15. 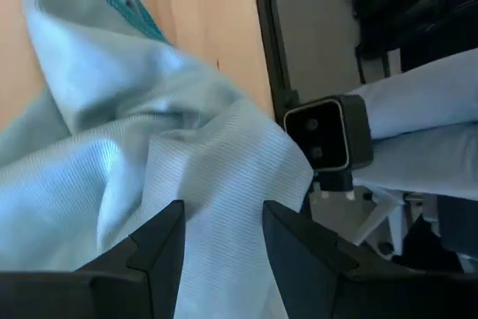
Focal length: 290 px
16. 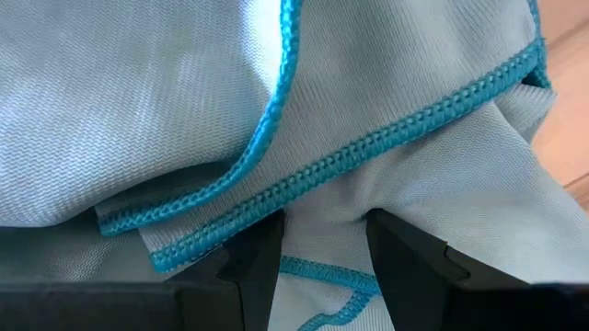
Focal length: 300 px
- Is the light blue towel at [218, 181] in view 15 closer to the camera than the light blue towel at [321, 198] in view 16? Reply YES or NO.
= NO.
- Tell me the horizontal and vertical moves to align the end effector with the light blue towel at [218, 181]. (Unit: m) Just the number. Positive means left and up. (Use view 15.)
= [+0.002, +0.008]
